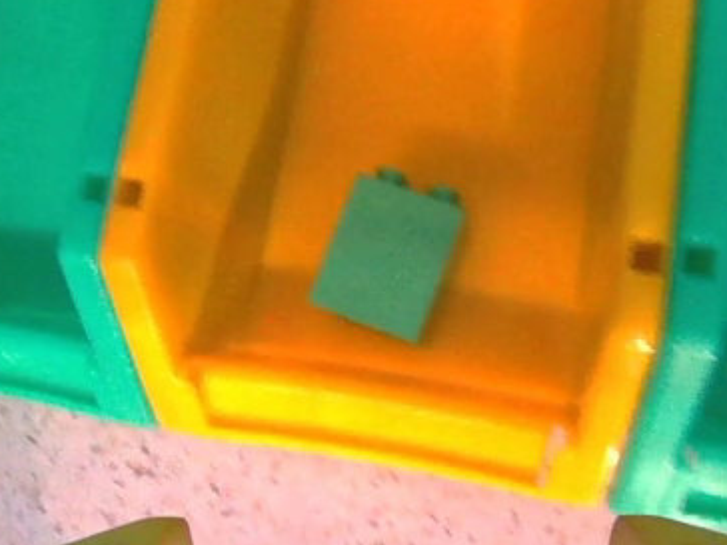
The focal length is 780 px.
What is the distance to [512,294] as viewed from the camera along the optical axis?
0.23m

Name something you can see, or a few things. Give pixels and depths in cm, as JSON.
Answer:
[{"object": "green brick", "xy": [390, 256], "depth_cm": 21.0}]

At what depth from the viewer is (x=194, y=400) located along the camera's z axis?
205mm

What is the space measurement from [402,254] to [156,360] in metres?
0.07

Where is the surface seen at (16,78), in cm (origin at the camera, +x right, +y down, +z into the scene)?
(-12.2, -6.8, 27.7)

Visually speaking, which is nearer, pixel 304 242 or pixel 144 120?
pixel 144 120

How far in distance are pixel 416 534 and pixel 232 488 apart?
5.9cm

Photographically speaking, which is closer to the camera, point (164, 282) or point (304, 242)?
point (164, 282)

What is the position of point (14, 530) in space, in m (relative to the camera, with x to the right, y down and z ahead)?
(-0.112, 0.083, 0.255)

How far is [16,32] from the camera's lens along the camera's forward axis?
0.918 ft

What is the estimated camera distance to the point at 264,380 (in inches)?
7.88

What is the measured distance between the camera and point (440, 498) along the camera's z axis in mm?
232

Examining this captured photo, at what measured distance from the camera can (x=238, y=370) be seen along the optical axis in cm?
20.2

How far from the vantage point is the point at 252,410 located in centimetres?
20.8

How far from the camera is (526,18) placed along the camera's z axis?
0.807 ft

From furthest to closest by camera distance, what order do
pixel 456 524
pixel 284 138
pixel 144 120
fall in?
pixel 284 138 > pixel 456 524 > pixel 144 120

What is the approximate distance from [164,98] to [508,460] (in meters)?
0.12

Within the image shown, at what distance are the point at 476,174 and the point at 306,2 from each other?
81 millimetres
